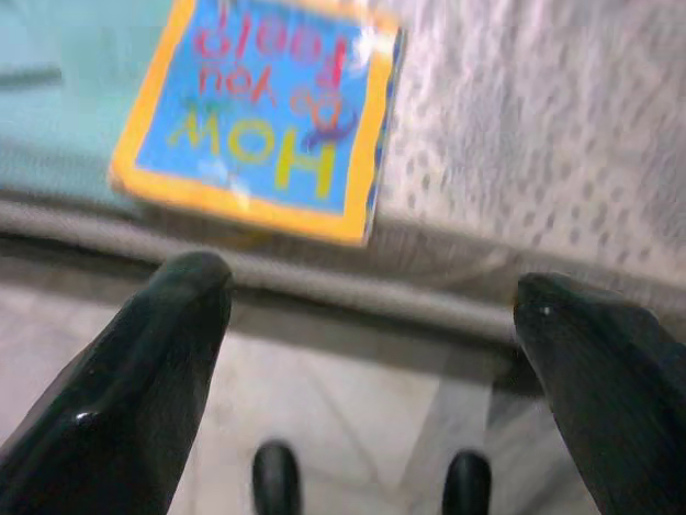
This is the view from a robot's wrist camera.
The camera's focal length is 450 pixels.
Is a book in the frame?
Yes

